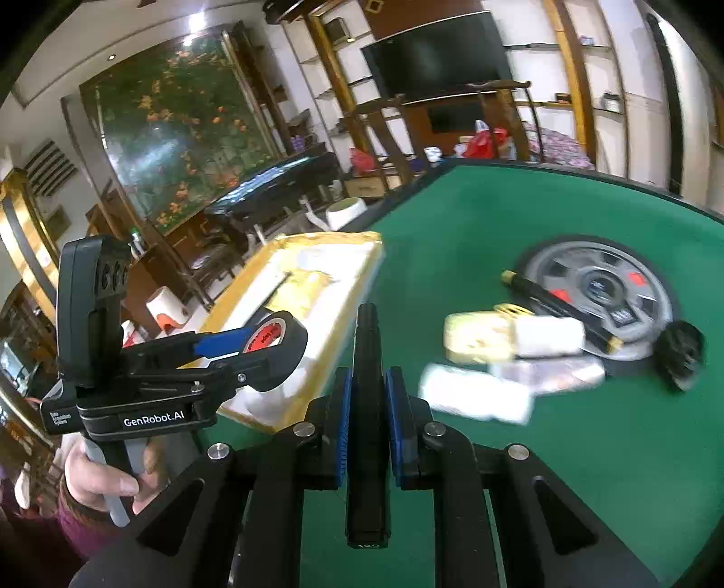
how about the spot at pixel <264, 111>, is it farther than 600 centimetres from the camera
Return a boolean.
false

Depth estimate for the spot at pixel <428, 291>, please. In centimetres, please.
The depth is 29.6 centimetres.

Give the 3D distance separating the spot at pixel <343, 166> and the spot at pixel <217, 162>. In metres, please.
That's roughly 1.329 metres.

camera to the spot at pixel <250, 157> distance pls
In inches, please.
It's about 98.4 inches away.

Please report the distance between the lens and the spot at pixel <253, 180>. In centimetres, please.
161.5 centimetres from the camera.

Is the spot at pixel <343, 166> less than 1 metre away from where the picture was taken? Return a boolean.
false

